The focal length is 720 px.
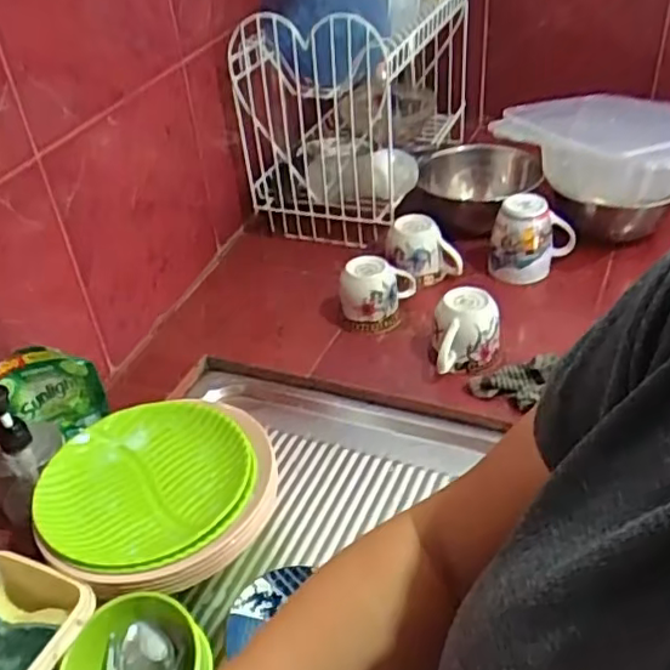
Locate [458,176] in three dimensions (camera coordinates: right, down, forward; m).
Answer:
(0.181, -0.233, 1.072)

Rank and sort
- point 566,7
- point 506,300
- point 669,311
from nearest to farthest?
point 669,311 < point 506,300 < point 566,7

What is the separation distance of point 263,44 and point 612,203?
50.4cm

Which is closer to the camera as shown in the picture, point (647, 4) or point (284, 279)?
point (284, 279)

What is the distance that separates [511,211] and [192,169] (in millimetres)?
470

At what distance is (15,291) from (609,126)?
30.12 inches

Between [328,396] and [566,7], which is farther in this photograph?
[566,7]

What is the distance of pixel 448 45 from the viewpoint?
121.5 centimetres

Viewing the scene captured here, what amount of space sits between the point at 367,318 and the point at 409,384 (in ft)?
0.354

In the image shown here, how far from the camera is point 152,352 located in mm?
895

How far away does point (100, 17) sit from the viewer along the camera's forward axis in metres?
0.805

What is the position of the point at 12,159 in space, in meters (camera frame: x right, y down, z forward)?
(-0.310, -0.169, 0.680)

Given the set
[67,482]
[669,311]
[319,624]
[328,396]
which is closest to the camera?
[669,311]

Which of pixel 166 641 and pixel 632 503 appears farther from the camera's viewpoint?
pixel 166 641

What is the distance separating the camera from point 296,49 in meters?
0.898

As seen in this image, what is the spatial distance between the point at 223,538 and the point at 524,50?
1.035 metres

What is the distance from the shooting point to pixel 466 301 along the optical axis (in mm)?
821

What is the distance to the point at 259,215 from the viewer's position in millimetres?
1092

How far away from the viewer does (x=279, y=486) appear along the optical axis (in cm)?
77.2

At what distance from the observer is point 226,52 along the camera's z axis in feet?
2.958

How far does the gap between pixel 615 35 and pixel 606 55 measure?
3.6 centimetres

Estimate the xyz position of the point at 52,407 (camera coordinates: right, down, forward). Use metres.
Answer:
(-0.294, 0.075, 0.733)

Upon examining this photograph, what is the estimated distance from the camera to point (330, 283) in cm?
99.4
